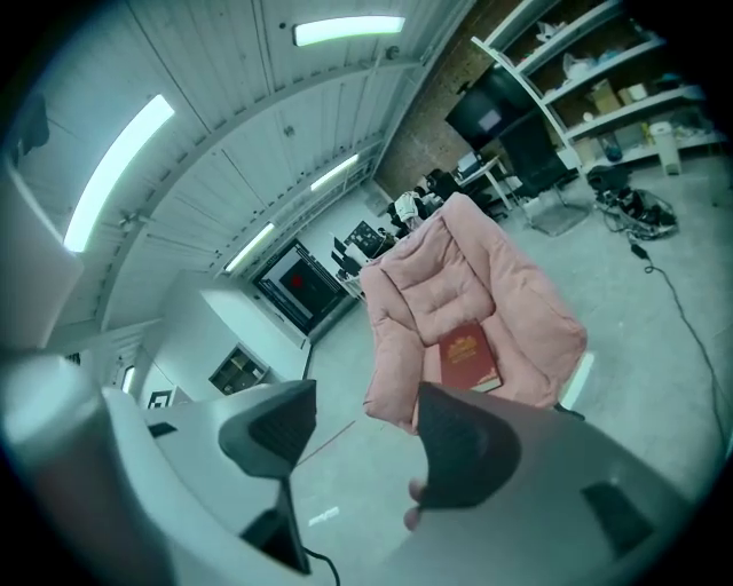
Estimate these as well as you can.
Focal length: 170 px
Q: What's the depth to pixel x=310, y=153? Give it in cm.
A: 241
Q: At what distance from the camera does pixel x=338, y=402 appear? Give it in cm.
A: 174
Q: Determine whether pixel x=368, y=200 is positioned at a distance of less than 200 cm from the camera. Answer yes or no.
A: No
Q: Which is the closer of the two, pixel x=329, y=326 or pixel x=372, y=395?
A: pixel x=372, y=395
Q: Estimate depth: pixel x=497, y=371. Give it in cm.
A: 37
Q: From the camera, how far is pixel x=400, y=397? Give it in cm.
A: 48
